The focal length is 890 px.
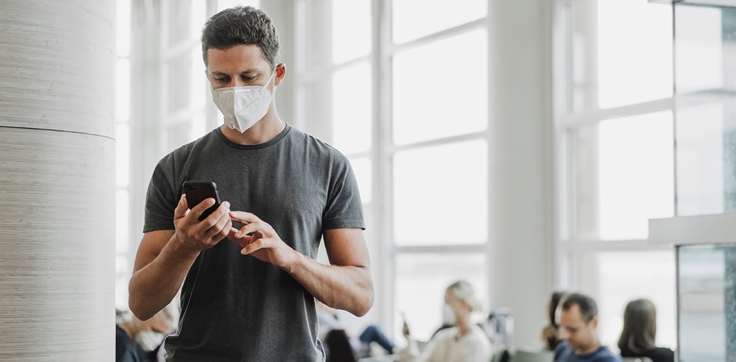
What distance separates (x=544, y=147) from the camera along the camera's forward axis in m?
6.83

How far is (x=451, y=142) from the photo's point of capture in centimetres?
817

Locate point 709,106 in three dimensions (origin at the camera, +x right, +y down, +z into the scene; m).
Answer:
(1.29, -0.28, 3.38)

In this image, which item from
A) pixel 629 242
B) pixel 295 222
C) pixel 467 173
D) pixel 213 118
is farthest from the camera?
pixel 213 118

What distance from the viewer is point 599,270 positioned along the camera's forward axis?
657 cm

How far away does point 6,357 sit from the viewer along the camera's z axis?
189 cm

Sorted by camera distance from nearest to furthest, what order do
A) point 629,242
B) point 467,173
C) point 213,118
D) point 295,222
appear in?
1. point 295,222
2. point 629,242
3. point 467,173
4. point 213,118

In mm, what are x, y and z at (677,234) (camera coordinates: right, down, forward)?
(1203, 208, 3471)

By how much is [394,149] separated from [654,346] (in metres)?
4.23

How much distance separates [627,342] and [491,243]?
1.88m

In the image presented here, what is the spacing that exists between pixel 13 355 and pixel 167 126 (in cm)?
1262

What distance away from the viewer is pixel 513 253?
6843mm

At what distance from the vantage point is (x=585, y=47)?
6717 mm

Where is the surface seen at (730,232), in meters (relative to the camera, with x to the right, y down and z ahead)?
(1.31, 0.19, 3.23)

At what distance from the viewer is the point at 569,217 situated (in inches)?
269

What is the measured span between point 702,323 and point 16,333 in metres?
2.49

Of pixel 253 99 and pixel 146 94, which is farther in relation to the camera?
pixel 146 94

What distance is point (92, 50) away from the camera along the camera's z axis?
2065 mm

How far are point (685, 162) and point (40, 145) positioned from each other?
2.46 meters

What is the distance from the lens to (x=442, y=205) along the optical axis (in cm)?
837

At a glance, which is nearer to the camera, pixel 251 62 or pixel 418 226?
pixel 251 62

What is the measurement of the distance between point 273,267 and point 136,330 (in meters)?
4.78
